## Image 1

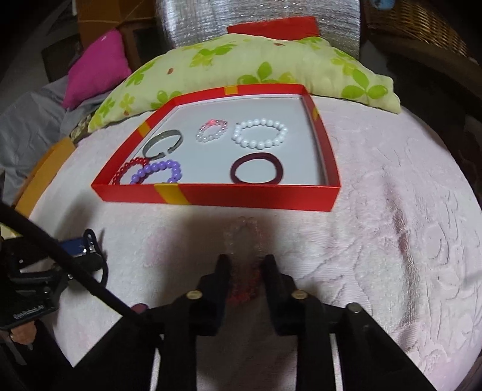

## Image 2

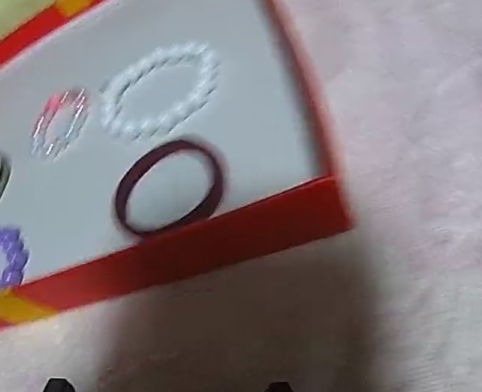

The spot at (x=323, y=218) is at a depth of 14.8cm.
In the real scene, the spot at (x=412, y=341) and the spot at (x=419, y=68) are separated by 12.3cm, point to point.
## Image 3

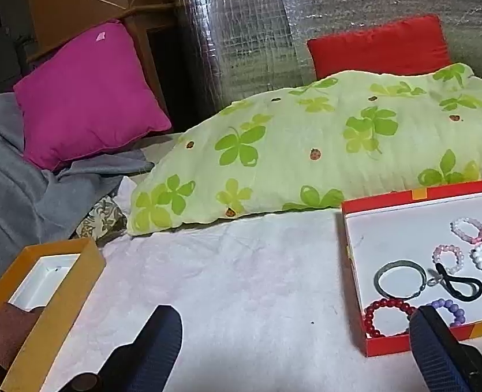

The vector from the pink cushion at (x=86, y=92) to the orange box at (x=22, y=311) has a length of 55.2cm.
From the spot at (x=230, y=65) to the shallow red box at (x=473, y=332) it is 104.3cm.
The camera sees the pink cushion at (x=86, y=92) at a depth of 80.9cm.
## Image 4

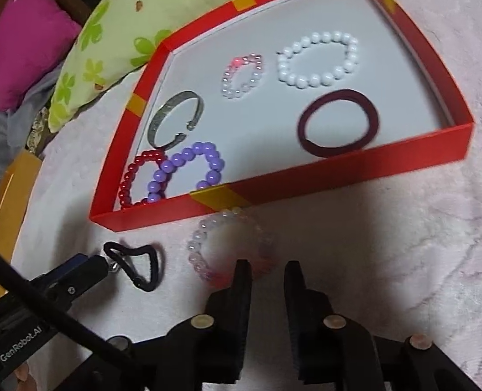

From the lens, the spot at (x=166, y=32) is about 35.0cm away.
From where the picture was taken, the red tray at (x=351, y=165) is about 12.4cm away.
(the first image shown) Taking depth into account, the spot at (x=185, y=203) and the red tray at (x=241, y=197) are 5.4cm apart.
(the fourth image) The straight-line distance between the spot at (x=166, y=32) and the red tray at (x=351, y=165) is 35.7cm.
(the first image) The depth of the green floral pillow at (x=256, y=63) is 28.1cm.
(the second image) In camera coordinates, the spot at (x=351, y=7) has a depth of 23.2cm.
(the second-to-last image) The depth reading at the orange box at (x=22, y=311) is 47.4cm.
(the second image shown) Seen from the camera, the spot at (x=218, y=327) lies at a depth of 15.1cm.
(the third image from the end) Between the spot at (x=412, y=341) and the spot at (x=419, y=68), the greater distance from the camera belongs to the spot at (x=419, y=68).
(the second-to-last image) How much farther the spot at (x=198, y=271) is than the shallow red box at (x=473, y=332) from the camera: 23.9cm.
